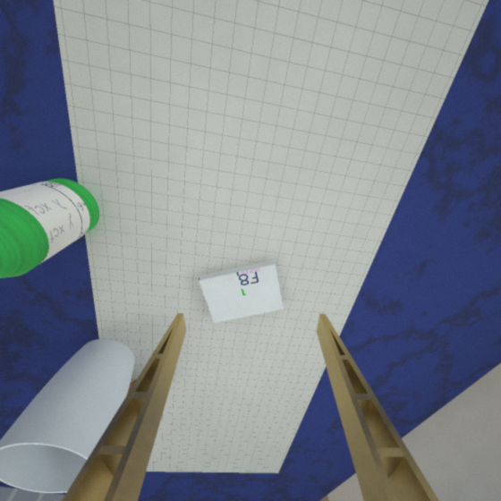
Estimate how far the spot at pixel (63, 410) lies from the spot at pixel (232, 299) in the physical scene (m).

0.158 metres

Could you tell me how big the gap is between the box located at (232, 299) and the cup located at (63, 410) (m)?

0.104 metres

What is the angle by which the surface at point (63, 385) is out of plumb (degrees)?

4°

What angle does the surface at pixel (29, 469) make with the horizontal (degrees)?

90°

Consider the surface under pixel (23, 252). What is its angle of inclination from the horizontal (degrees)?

63°

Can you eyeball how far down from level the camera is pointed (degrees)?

64°

